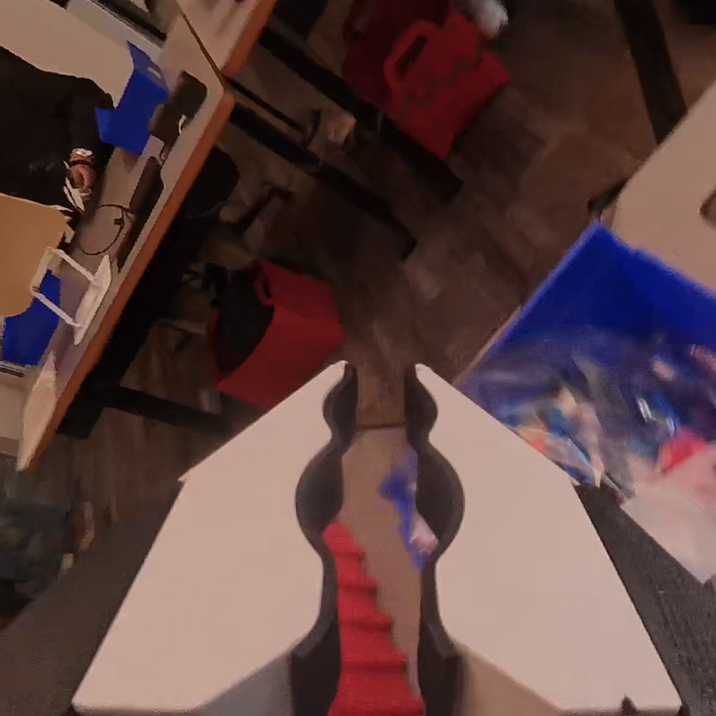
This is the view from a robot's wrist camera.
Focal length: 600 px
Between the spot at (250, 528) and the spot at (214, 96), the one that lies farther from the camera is the spot at (214, 96).
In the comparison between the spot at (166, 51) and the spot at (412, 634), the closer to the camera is the spot at (412, 634).
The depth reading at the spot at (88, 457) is 11.7 ft.
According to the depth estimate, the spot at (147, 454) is 9.6 ft from the camera.
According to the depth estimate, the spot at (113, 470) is 10.5 ft from the camera.
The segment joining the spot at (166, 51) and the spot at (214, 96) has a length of 2.1 ft.
